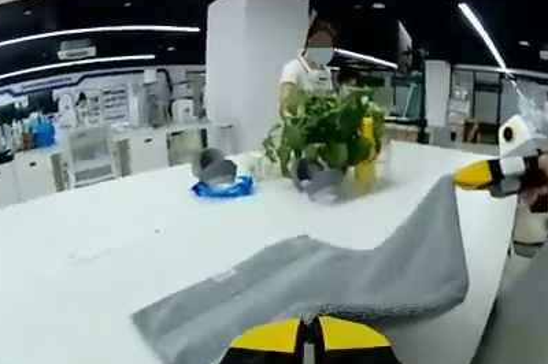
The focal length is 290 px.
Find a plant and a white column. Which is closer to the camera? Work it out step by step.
Plant: pixel (319, 127), depth ≈ 80.3 cm
White column: pixel (258, 23), depth ≈ 313.9 cm
Comparison: 80.3 < 313.9
Answer: plant
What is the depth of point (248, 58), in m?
3.162
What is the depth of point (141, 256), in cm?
44.7
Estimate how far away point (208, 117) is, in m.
3.795
